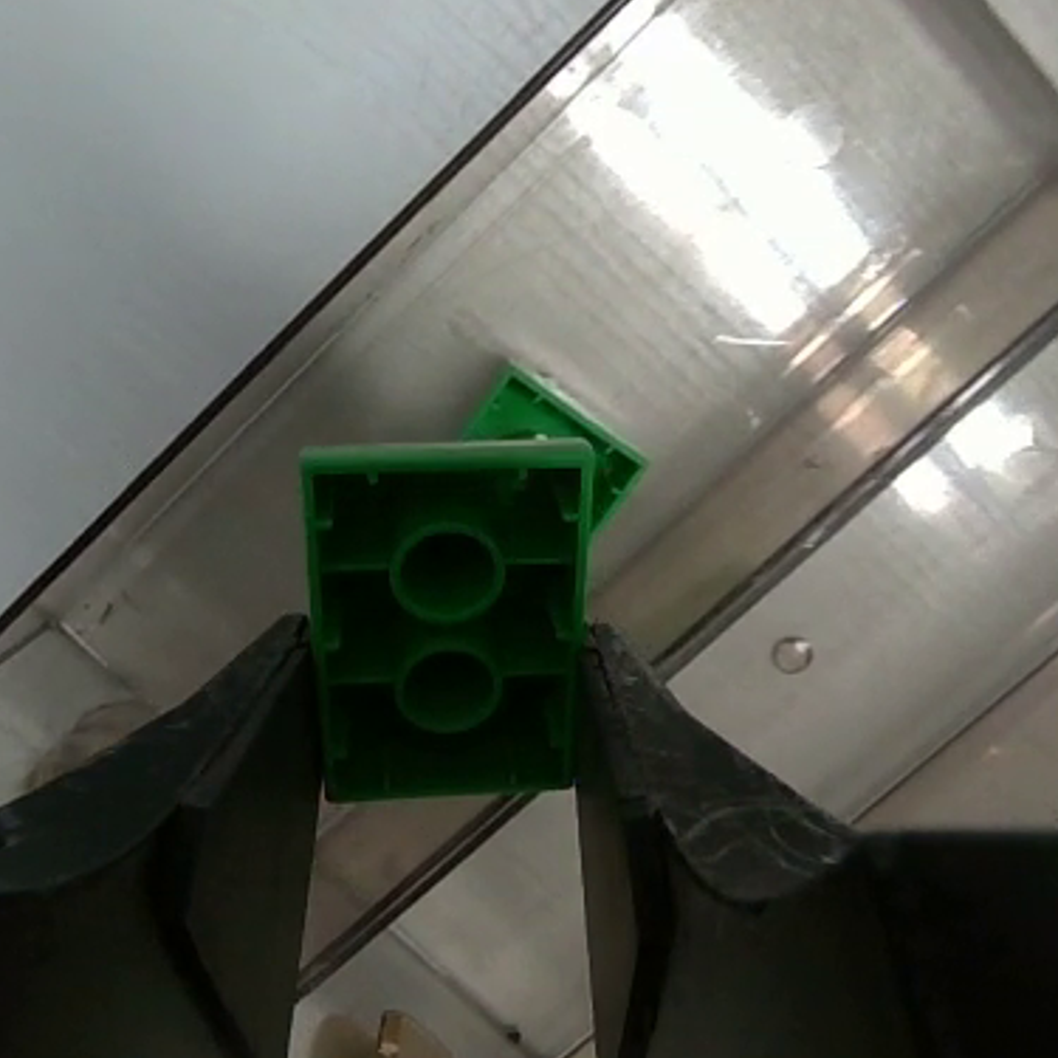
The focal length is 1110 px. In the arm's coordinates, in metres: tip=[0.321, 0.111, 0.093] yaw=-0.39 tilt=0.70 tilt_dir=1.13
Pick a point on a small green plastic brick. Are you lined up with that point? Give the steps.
Small green plastic brick: pixel (447, 548)
Where the gripper would land, going straight down: (452, 648)
Error right in the image ≈ 0.000 m
Error up in the image ≈ 0.016 m
Image right, in the arm's axes = (cos(yaw), sin(yaw)) = (cos(-0.39), sin(-0.39)) = (0.925, -0.380)
Image up, in the arm's axes = (-sin(yaw), cos(yaw)) = (0.380, 0.925)
Move = error right × image right + error up × image up = 0.000 × (0.925, -0.380) + 0.016 × (0.380, 0.925) = (0.006, 0.015) m
Target = tip + move = (0.321, 0.111) + (0.006, 0.015) = (0.327, 0.126) m
Distance to move = √(0.006² + 0.015²) = 0.016 m
Lined up (within 0.02 m)? 0.016 < 0.02, so yes
